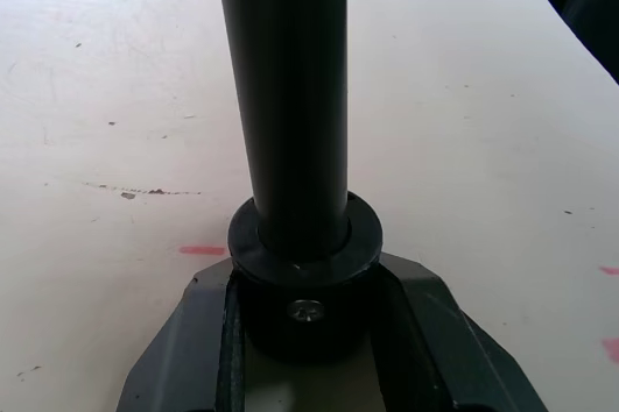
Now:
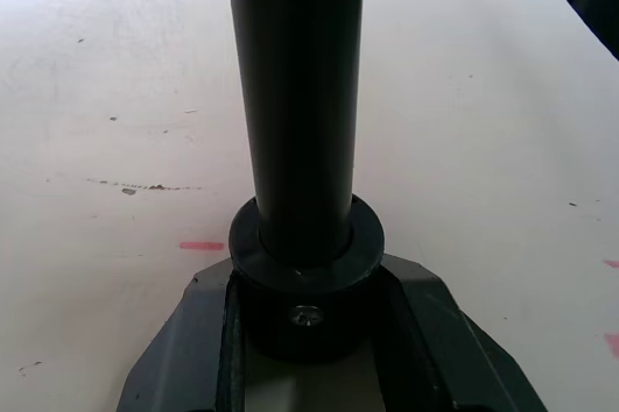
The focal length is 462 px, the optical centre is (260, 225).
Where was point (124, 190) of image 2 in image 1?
[123, 194]
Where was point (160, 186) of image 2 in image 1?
[159, 191]
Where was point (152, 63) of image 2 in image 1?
[150, 68]
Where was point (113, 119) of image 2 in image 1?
[112, 123]
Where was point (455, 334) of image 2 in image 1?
on the gripper
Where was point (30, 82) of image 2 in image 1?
[28, 85]
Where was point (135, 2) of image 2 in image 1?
[133, 8]
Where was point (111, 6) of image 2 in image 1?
[109, 12]
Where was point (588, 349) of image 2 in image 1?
[586, 355]
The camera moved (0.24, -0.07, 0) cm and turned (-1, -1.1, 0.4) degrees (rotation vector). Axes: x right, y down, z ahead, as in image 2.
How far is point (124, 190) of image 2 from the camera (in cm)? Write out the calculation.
Match in image 1: (123, 194)
Lens distortion: small
With the camera's turn undone = (123, 194) rotated by (1, 1.1, -0.4) degrees = (132, 187)
Disparity in x = 132 - 124 = 8 px, too small to triangulate
Depth ≈ 13.3 cm
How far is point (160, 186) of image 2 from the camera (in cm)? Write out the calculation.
Match in image 1: (159, 191)
Lens distortion: small
With the camera's turn undone = (159, 191) rotated by (1, 1.1, -0.4) degrees = (168, 184)
Disparity in x = 168 - 160 = 8 px, too small to triangulate
Depth ≈ 13.4 cm
